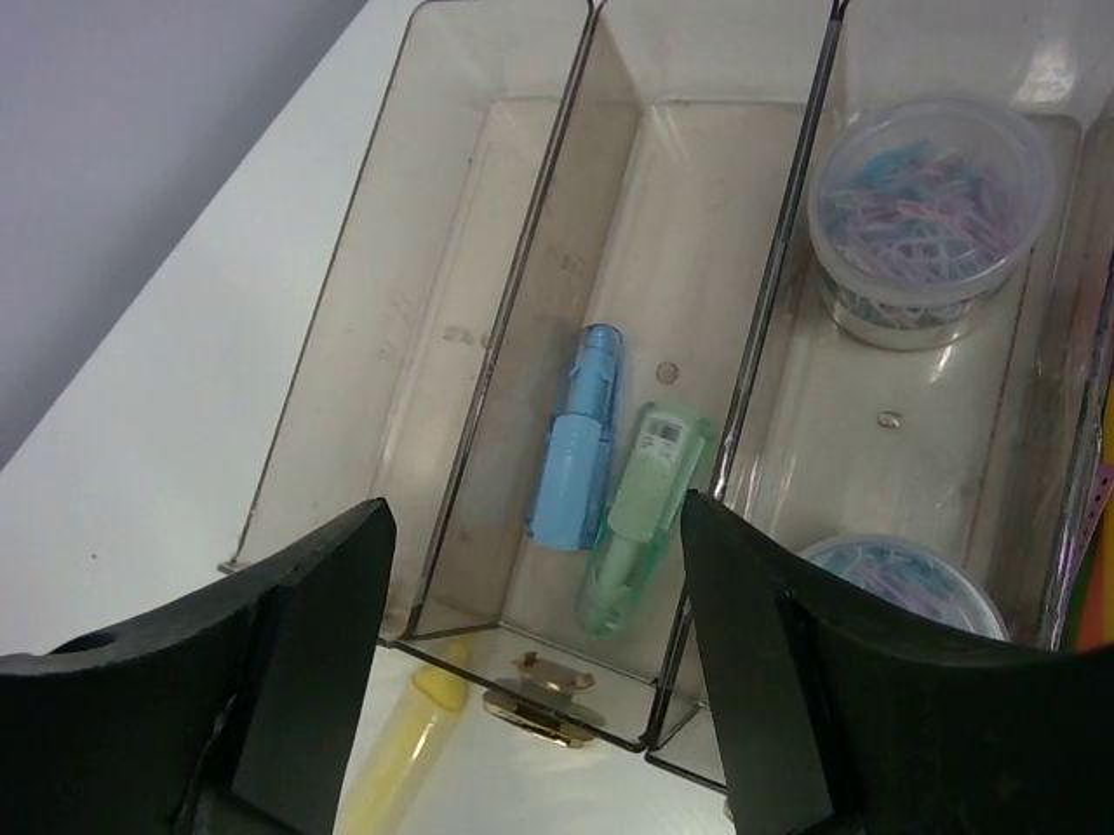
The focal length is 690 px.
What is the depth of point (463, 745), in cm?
25.9
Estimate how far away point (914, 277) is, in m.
0.191
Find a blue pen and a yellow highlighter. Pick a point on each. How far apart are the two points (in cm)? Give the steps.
Blue pen: at (563, 522), depth ≈ 24.5 cm
Yellow highlighter: at (380, 795), depth ≈ 25.7 cm
Offset in the image plane ≈ 12.5 cm
Depth offset = 25.7 - 24.5 = 1.2 cm
Total distance = √(offset in the image plane² + depth offset²) = √(12.5² + 1.2²) = 12.6 cm
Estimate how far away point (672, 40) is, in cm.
24.2
